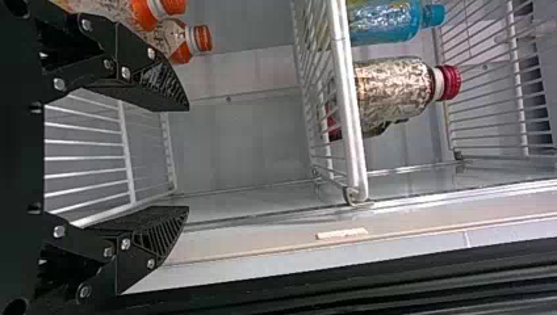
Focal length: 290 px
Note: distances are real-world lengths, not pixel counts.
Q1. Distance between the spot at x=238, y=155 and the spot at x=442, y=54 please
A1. 45.3 centimeters

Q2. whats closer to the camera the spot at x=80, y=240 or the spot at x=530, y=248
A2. The spot at x=80, y=240

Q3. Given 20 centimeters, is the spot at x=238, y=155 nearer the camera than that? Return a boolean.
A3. False

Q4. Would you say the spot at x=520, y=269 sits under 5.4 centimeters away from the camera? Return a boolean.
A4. False

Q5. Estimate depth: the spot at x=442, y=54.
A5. 56.3 centimeters

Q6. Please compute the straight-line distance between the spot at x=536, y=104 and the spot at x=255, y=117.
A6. 56.1 centimeters

